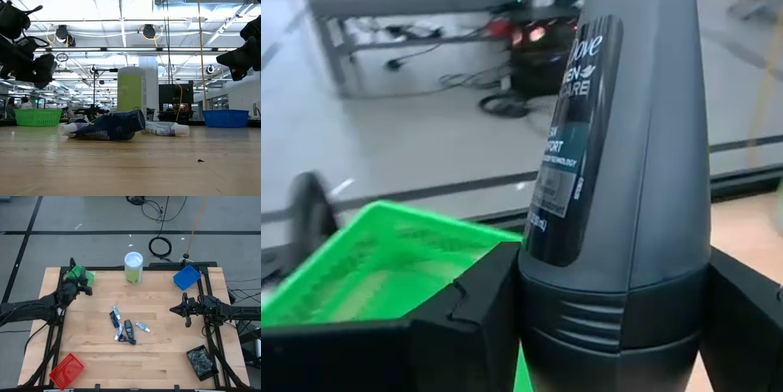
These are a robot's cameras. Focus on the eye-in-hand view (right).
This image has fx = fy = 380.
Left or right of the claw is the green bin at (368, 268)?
Left, that's it.
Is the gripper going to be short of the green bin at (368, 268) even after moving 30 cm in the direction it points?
Nope
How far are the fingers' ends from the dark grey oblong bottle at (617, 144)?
About 0.043 m.
